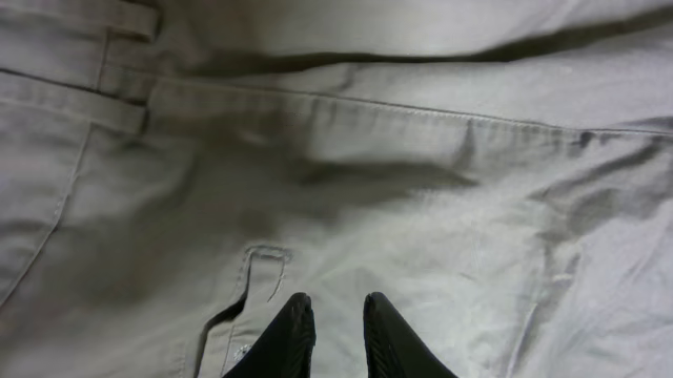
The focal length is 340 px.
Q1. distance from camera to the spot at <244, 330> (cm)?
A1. 15.5cm

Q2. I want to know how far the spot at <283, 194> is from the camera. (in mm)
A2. 146mm

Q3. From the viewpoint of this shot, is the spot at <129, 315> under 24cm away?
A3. Yep

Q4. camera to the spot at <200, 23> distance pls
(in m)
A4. 0.125m

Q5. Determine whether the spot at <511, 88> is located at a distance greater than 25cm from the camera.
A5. Nope

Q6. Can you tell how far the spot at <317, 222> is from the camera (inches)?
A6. 5.9in

